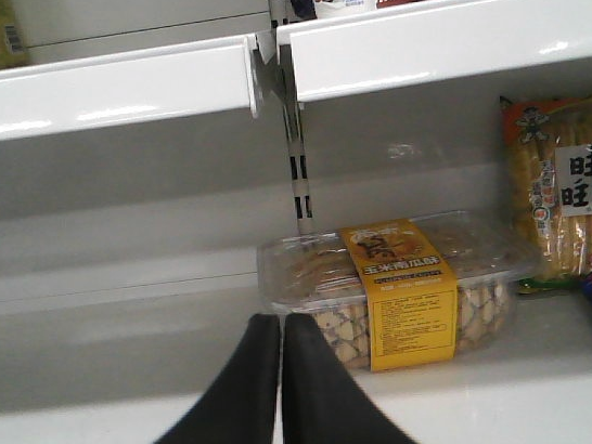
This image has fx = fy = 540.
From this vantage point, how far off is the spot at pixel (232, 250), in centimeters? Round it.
66
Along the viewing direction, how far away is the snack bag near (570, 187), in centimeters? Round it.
56
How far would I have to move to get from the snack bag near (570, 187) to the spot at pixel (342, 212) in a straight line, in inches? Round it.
9
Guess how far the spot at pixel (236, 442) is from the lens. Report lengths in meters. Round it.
0.07
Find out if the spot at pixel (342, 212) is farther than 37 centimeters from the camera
yes
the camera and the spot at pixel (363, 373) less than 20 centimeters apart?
no
